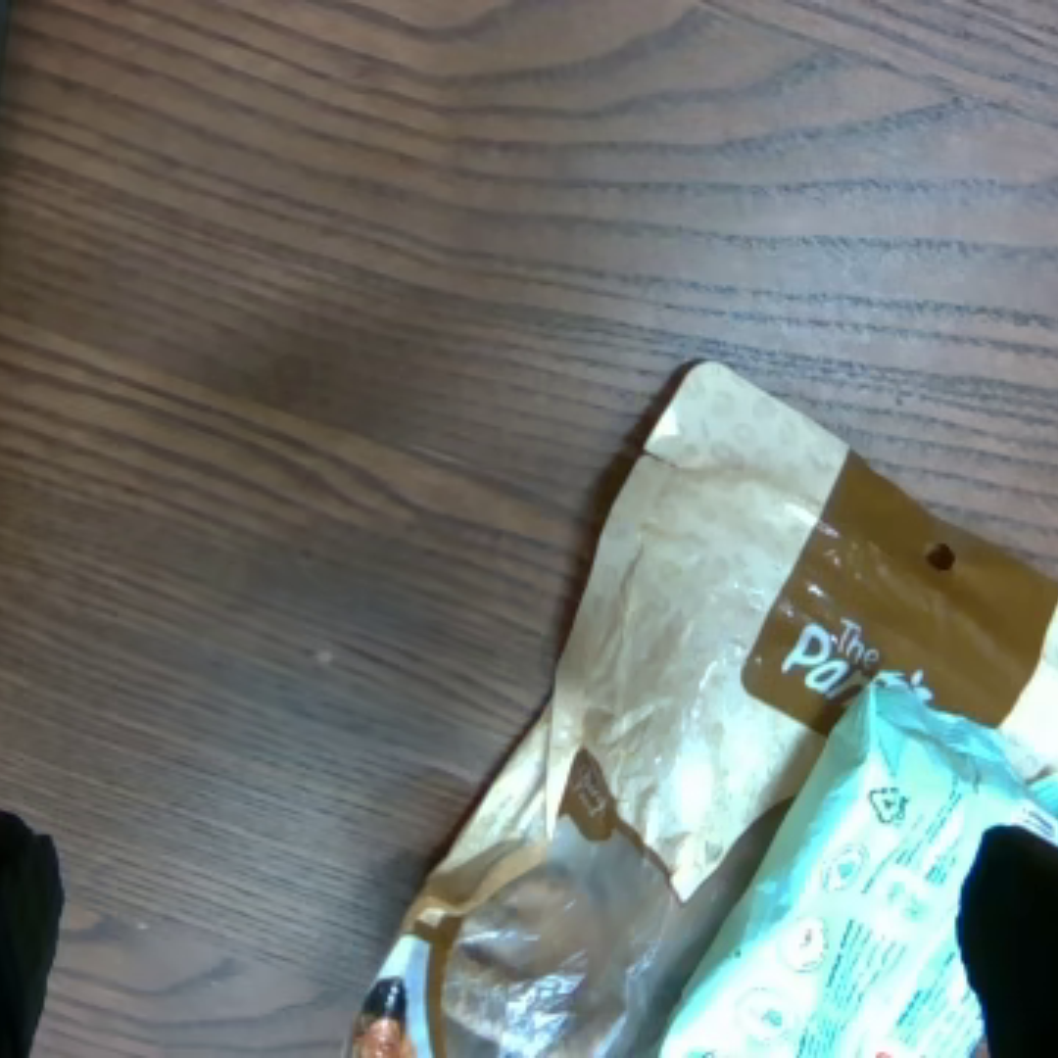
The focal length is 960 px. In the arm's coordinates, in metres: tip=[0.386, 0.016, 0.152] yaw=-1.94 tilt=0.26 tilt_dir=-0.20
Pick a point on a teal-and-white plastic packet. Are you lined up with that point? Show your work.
Teal-and-white plastic packet: at (830, 971)
Going straight down, the gripper lands at: (520, 544)
Offset right in the image ~ 0.073 m
Offset up in the image ~ -0.086 m
Image right, in the arm's axes = (cos(yaw), sin(yaw)) = (cos(-1.94), sin(-1.94)) = (-0.361, -0.933)
Image up, in the arm's axes = (-sin(yaw), cos(yaw)) = (0.933, -0.361)
Move = offset right * image right + offset up * image up = 0.073 * (-0.361, -0.933) + (-0.086) * (0.933, -0.361) = (-0.107, -0.037) m
New position = tip + move = (0.386, 0.016) + (-0.107, -0.037) = (0.279, -0.021) m
Distance to move = sqrt((-0.107)**2 + (-0.037)**2) = 0.113 m
Lined up (within 0.02 m)? 0.113 >= 0.02, so no
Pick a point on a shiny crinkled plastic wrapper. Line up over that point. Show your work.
Shiny crinkled plastic wrapper: at (783, 589)
Going straight down, the gripper lands at: (520, 544)
Offset right in the image ~ 0.061 m
Offset up in the image ~ -0.003 m
Image right, in the arm's axes = (cos(yaw), sin(yaw)) = (cos(-1.94), sin(-1.94)) = (-0.361, -0.933)
Image up, in the arm's axes = (-sin(yaw), cos(yaw)) = (0.933, -0.361)
Move = offset right * image right + offset up * image up = 0.061 * (-0.361, -0.933) + (-0.003) * (0.933, -0.361) = (-0.025, -0.056) m
New position = tip + move = (0.386, 0.016) + (-0.025, -0.056) = (0.361, -0.040) m
Distance to move = sqrt((-0.025)**2 + (-0.056)**2) = 0.061 m
Lined up before moving (within 0.02 m)? 0.061 >= 0.02, so no
